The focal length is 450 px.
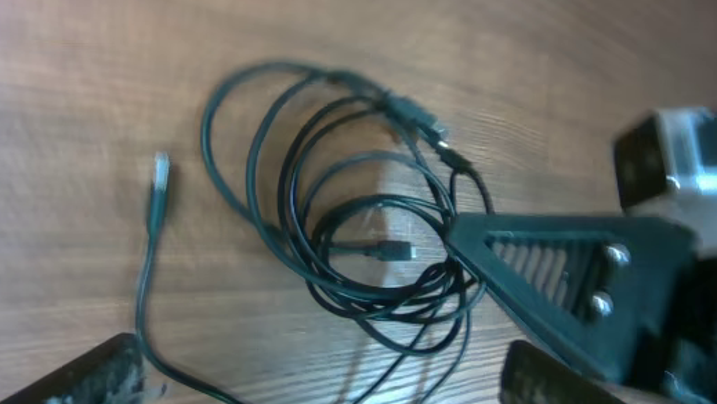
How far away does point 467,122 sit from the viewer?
32.5cm

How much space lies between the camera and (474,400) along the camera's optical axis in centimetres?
33.1

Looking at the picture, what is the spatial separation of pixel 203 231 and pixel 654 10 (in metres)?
0.546

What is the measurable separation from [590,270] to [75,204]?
0.211 metres

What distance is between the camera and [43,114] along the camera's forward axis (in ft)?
0.561

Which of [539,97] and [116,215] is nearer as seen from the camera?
[116,215]

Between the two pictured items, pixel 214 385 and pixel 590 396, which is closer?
pixel 590 396

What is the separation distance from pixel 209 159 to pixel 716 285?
8.14 inches

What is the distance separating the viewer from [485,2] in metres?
0.336

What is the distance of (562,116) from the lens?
399 mm

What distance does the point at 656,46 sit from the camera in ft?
1.681

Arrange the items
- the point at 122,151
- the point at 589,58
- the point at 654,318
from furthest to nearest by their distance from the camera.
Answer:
the point at 589,58 → the point at 122,151 → the point at 654,318

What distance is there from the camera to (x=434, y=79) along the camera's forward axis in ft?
0.998

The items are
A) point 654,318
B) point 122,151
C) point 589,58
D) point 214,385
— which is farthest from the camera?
point 589,58

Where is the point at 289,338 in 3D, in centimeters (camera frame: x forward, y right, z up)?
(23.9, -3.7, -7.3)

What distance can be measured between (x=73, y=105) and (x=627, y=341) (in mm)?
233

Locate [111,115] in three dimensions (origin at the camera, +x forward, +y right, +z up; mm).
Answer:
(186, -107, 37)

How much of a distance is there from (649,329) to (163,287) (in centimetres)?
19.6

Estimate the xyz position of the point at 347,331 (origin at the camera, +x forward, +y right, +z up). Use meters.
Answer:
(0.262, -0.007, -0.075)

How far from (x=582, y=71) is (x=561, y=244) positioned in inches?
11.37

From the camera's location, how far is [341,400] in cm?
26.0

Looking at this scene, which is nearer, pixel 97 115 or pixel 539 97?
pixel 97 115

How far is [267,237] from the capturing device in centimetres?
22.8
